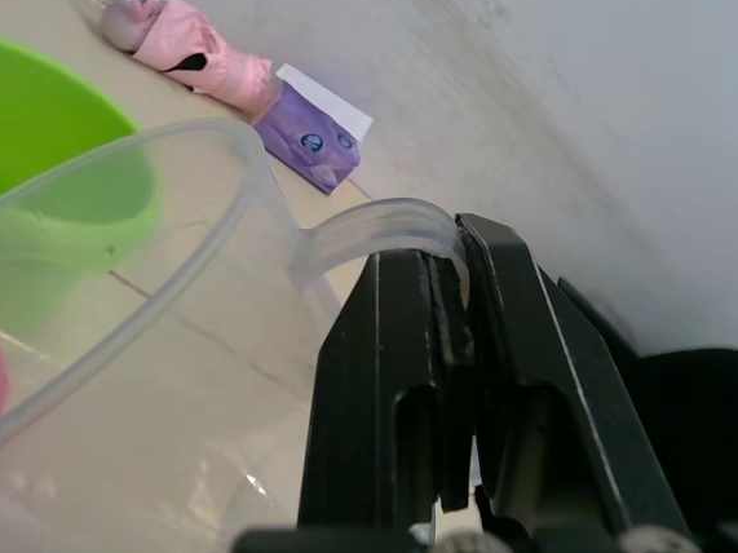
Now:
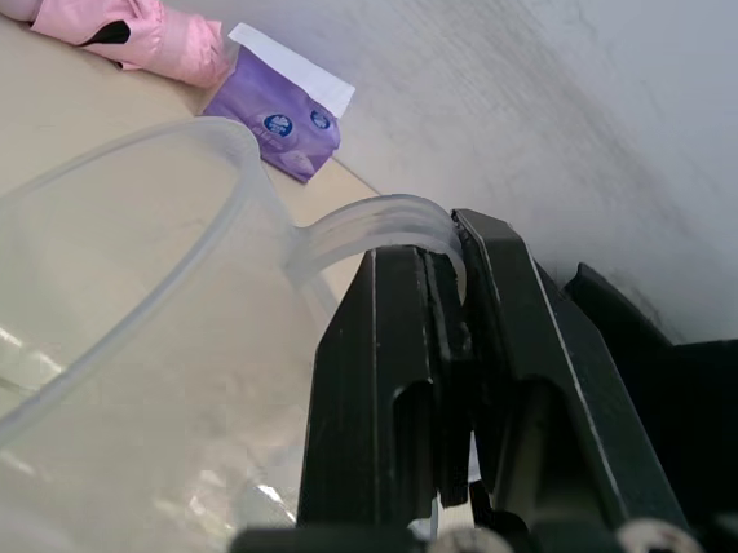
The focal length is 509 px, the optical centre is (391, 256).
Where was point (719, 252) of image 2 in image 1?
[680, 274]
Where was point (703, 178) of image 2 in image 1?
[662, 207]
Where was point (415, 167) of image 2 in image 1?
[418, 190]
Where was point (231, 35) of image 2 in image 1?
[278, 73]
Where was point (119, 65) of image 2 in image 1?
[190, 88]
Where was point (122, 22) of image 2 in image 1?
[201, 54]
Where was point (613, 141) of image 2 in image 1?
[585, 173]
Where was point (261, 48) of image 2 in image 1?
[301, 82]
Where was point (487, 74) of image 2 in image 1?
[480, 113]
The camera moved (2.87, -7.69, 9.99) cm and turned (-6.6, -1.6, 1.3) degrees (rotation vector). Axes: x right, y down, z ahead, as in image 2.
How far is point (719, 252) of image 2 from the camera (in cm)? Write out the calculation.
In image 1: (680, 274)
Lens distortion: small
Corrected for the turn = (680, 274) rotated by (6.6, 1.6, -1.3) degrees = (700, 208)
Disparity in y = 208 − 252 = -44 px
Pixels from centre = 208 − 256 = -48 px
Depth = (focal length × move down − pixels from centre × move ahead) / disparity = (509 × (-7.69) − (-48) × 9.99) / (-44) = (-3914.21 − (-479.52)) / (-44) = -3434.69 / (-44) = 78.1 cm
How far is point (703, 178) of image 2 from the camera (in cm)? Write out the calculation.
In image 1: (662, 207)
Lens distortion: small
Corrected for the turn = (662, 207) rotated by (6.6, 1.6, -1.3) degrees = (684, 139)
Disparity in y = 139 − 178 = -39 px
Pixels from centre = 139 − 256 = -117 px
Depth = (focal length × move down − pixels from centre × move ahead) / disparity = (509 × (-7.69) − (-117) × 9.99) / (-39) = (-3914.21 − (-1168.83)) / (-39) = -2745.38 / (-39) = 70.4 cm
